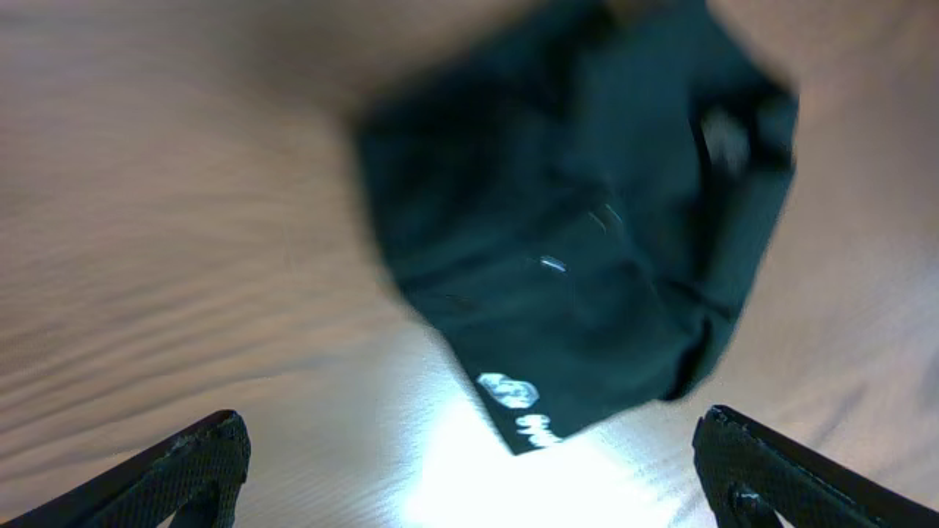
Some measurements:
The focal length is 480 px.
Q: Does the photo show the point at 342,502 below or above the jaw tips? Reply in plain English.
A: The point at 342,502 appears below the jaw tips in the photo.
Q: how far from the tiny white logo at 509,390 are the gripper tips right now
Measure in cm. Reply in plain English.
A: The tiny white logo at 509,390 lies roughly 18.0 centimetres from the fingertips.
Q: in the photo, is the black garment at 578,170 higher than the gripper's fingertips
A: Yes.
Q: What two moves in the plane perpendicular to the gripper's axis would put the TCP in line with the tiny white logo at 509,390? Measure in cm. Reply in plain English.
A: The sideways and vertical offset from the gripper's axis to the tiny white logo at 509,390 is 2.1 centimetres to the right and 11.1 centimetres down.
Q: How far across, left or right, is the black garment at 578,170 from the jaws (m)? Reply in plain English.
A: The off-center distance of the black garment at 578,170 from the gripper centerline is 0.060 metres to the right.
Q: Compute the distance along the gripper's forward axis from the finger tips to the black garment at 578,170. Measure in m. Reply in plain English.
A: In the gripper's forward direction, the gap from the tips to the black garment at 578,170 measures 0.196 metres.
